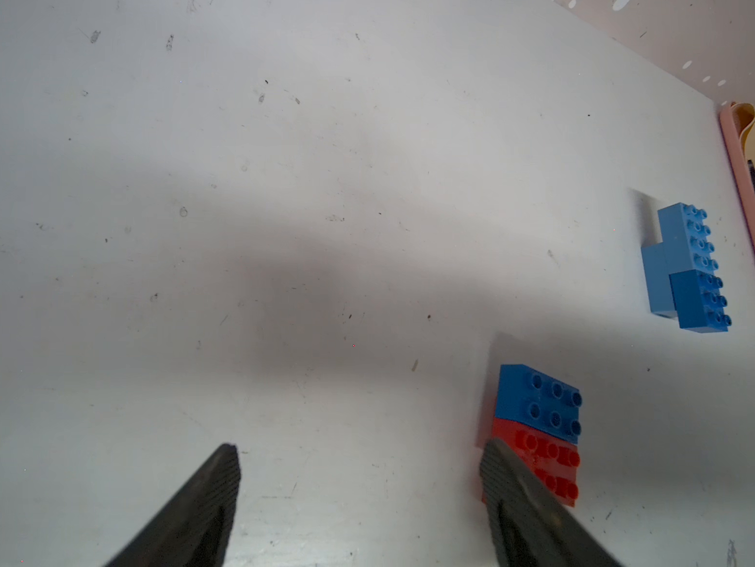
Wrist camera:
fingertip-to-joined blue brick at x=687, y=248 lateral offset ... right 306mm
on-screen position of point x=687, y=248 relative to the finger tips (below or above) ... above
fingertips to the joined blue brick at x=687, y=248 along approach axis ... 215mm
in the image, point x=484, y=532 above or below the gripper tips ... below
